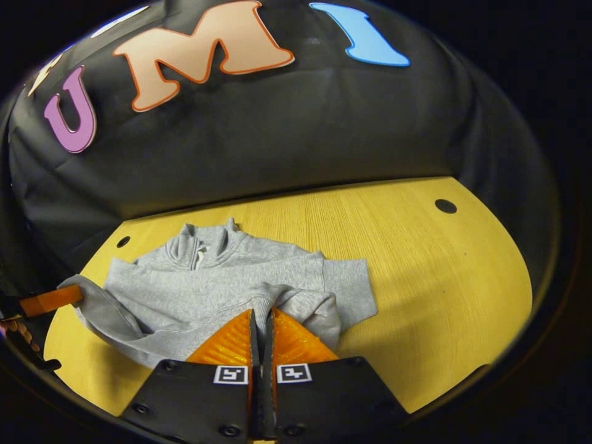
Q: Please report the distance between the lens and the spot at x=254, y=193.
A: About 457 mm
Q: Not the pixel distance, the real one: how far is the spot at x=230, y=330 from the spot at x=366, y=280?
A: About 180 mm
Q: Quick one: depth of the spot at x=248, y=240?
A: About 316 mm
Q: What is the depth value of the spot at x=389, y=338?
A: About 169 mm
